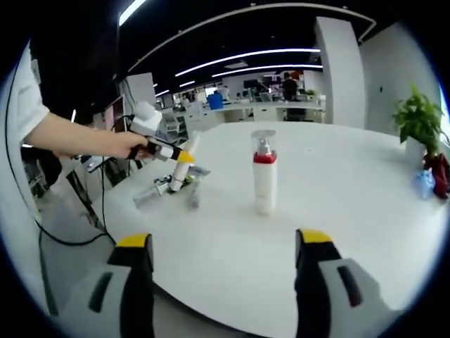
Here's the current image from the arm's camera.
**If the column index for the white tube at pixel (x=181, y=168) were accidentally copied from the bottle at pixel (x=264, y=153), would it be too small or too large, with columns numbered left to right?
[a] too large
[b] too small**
a

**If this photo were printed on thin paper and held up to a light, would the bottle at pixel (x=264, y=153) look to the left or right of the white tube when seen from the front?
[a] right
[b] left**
a

